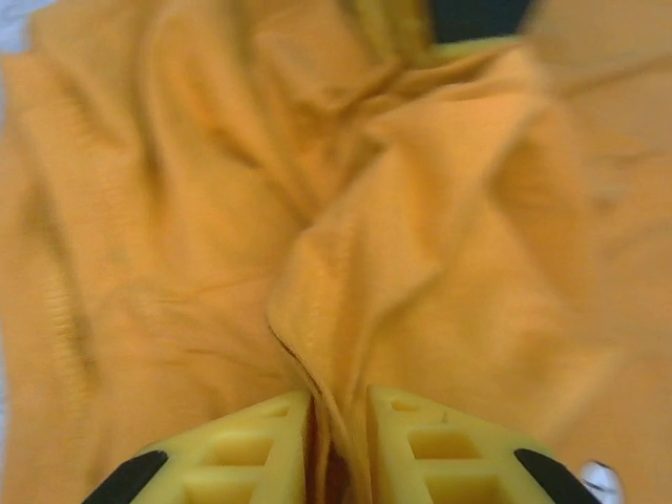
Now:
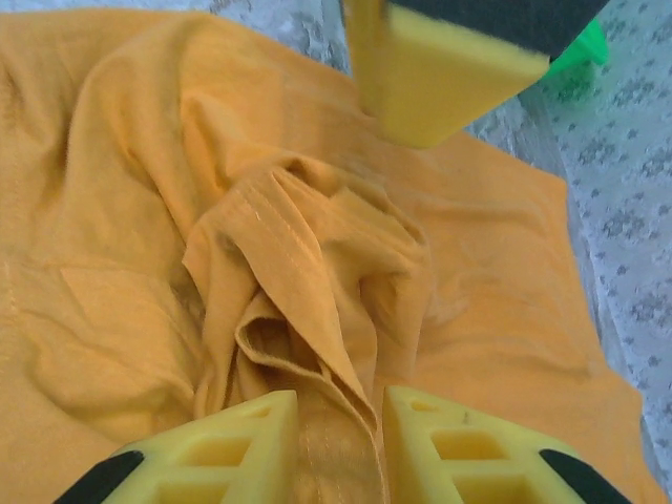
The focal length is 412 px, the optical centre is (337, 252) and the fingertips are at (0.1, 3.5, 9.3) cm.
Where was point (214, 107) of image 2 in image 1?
[280, 45]
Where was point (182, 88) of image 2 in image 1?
[252, 28]
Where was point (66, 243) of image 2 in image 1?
[197, 261]
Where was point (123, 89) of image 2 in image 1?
[186, 55]
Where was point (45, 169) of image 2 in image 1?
[141, 180]
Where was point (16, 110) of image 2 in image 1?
[88, 123]
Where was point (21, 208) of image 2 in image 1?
[134, 233]
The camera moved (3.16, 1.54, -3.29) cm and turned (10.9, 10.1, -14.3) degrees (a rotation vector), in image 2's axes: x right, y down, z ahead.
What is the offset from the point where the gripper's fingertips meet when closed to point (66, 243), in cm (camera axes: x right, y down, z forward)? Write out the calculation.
Match in image 1: (197, 261)
Lens distortion: small
Without the rotation = (197, 261) rotated by (-10.9, -10.1, 14.3) degrees = (100, 296)
Shift in y = 296 - 243 = 53 px
Pixels from centre = 296 - 252 = 44 px
Depth = (focal length · move down - pixels from centre · move ahead) / shift = (412 · 1.54 - 44 · (-3.29)) / 53 = (634.48 - (-144.76)) / 53 = 779.24 / 53 = 14.7 cm
Right of the camera = (x - centre x) · depth / focal length = (66 - 337) · 14.7 / 412 = -9.7 cm
Down from the camera = (y - centre y) · depth / focal length = (243 - 252) · 14.7 / 412 = -0.3 cm
Offset = (right, down, depth) - fingertips = (-9.7, -0.3, 14.7) - (0.1, 3.5, 9.3) = (-9.8, -3.8, 5.4) cm
Between the fingers? no
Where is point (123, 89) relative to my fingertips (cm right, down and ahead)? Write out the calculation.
Match in image 1: (186, 55)
Lens distortion: small
Without the rotation = (186, 55) rotated by (-10.9, -10.1, 14.3) degrees = (159, 95)
Shift in x = 159 - 123 = 36 px
Pixels from centre = 159 - 337 = -178 px
Depth = (focal length · move right - pixels from centre · move ahead) / shift = (412 · 3.16 - (-178) · (-3.29)) / 36 = (1301.92 - 585.62) / 36 = 716.3 / 36 = 19.9 cm
Right of the camera = (x - centre x) · depth / focal length = (123 - 337) · 19.9 / 412 = -10.3 cm
Down from the camera = (y - centre y) · depth / focal length = (89 - 252) · 19.9 / 412 = -7.9 cm
Offset = (right, down, depth) - fingertips = (-10.3, -7.9, 19.9) - (0.1, 3.5, 9.3) = (-10.4, -11.4, 10.6) cm
Between the fingers? no
